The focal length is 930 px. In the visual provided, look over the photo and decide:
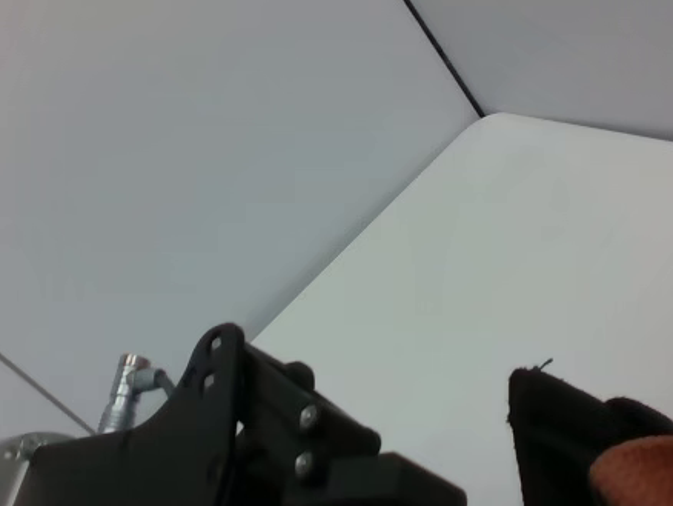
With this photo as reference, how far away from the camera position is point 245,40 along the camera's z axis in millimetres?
684

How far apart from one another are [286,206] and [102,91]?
0.17m

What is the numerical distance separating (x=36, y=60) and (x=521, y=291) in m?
0.35

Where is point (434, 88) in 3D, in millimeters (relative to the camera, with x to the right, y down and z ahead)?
(79, -133, 763)

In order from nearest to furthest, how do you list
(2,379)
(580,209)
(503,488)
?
(503,488), (580,209), (2,379)

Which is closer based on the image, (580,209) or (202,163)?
(580,209)

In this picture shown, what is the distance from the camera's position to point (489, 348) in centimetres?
55.2

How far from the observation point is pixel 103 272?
0.68m

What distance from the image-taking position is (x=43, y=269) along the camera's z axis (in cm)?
66.3

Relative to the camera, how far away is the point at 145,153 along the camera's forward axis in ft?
2.21

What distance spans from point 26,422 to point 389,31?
407 millimetres

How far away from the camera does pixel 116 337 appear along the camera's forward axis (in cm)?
70.1

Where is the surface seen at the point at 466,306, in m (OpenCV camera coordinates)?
(0.083, 0.034, 0.595)

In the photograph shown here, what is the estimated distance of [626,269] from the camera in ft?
1.75

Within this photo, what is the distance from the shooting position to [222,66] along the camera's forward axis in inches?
26.82

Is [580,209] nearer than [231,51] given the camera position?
Yes

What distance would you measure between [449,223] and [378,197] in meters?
0.10

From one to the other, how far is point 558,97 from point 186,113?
0.878 feet

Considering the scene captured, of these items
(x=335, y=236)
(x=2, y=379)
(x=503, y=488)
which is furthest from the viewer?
(x=335, y=236)

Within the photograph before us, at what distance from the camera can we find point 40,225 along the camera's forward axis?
654 mm

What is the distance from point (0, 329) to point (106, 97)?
18.3 cm

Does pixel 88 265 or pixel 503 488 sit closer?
pixel 503 488

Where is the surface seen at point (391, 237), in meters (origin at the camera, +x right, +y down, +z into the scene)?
(0.042, -0.012, 0.711)
